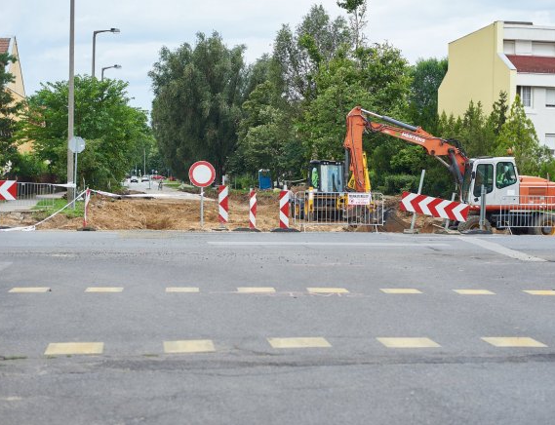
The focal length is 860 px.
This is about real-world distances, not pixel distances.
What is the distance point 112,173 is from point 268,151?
2341 cm

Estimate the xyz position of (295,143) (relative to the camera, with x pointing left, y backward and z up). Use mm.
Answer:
(-1225, -60187, 4797)

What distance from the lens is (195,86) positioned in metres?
66.7

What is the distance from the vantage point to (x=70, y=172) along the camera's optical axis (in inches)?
1283

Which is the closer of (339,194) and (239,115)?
(339,194)

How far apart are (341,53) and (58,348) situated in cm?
4550

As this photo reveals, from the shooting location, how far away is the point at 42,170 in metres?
47.8

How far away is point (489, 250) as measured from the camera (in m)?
16.8

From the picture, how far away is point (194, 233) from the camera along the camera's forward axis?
20.5m

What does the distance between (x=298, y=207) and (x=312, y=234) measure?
716 cm

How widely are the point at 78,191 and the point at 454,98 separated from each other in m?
36.2

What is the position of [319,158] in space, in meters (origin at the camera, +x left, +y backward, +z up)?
(-2.43, -49.91, 3.13)

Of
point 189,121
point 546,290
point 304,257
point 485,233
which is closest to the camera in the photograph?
point 546,290

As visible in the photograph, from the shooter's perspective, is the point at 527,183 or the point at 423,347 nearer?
the point at 423,347

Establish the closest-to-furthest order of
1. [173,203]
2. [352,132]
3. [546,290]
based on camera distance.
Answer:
[546,290]
[352,132]
[173,203]

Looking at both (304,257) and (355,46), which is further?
(355,46)

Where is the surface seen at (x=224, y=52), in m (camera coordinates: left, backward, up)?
(4.18, -68.39, 12.72)

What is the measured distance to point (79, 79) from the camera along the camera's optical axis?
40794 mm

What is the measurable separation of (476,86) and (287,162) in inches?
579

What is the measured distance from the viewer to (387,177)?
45.4 m

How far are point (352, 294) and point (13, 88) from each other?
66.5 metres

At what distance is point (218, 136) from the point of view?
68054mm

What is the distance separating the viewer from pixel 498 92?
190 feet
